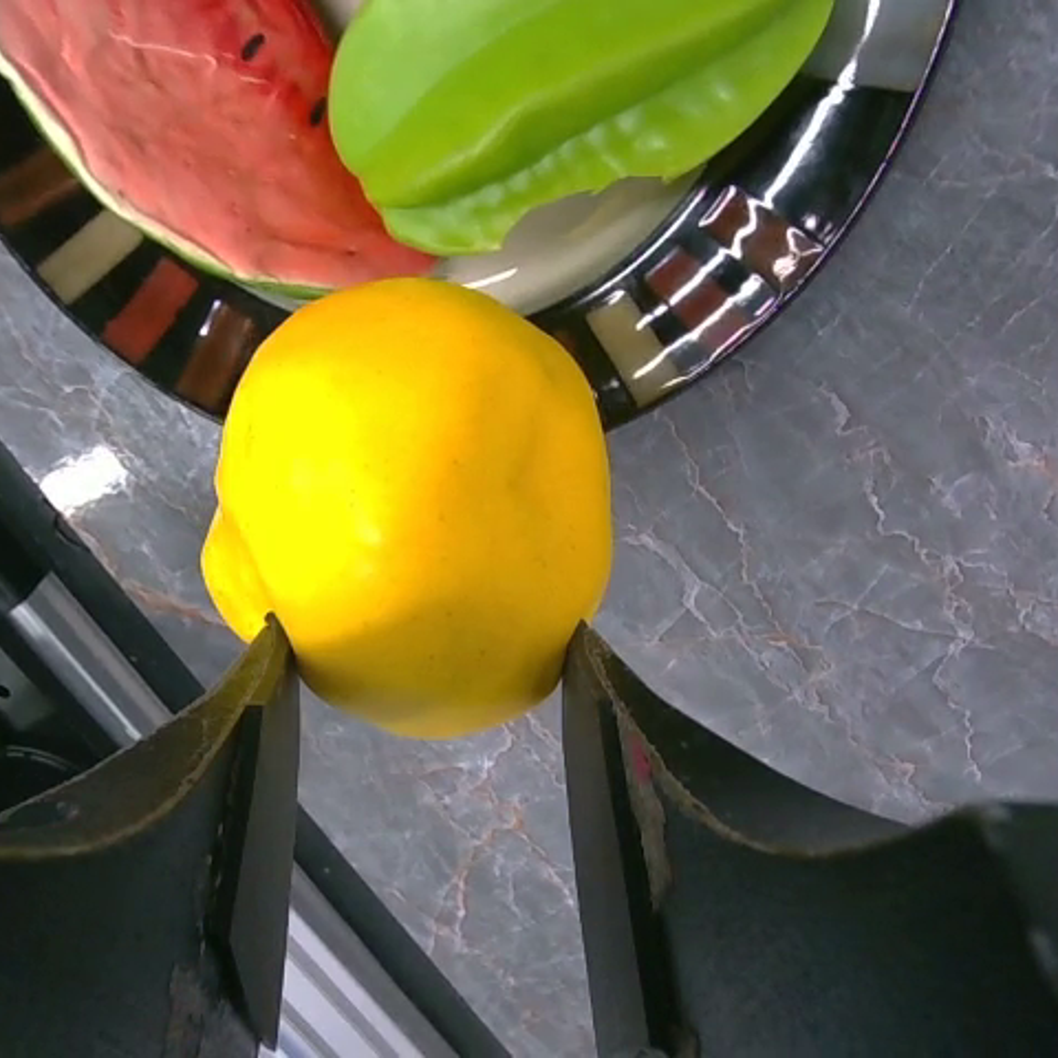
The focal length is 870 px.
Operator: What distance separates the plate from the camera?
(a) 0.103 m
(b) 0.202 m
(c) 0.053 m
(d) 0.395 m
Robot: (b)
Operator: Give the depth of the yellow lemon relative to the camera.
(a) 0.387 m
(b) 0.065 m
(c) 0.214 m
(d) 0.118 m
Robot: (d)
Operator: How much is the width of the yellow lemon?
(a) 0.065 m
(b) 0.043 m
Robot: (a)
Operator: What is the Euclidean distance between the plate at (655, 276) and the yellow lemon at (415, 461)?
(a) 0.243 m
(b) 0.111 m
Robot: (b)
